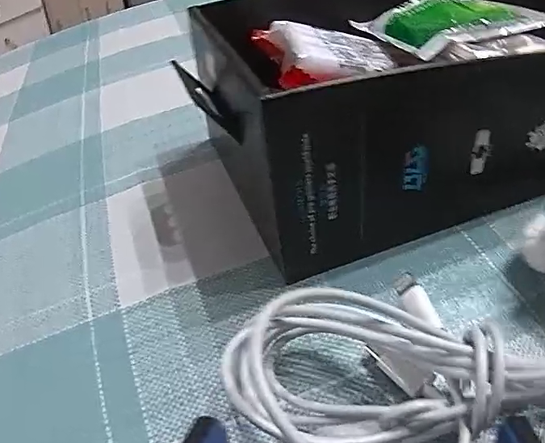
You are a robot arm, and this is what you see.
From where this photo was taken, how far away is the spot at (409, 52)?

Estimated at 0.197 m.

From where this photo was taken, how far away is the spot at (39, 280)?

Estimated at 0.197 m.

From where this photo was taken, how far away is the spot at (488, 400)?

Estimated at 0.107 m.

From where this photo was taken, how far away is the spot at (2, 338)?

Estimated at 0.175 m.

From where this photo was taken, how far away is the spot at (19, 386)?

Estimated at 0.157 m.

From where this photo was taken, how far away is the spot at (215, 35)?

Estimated at 0.180 m.

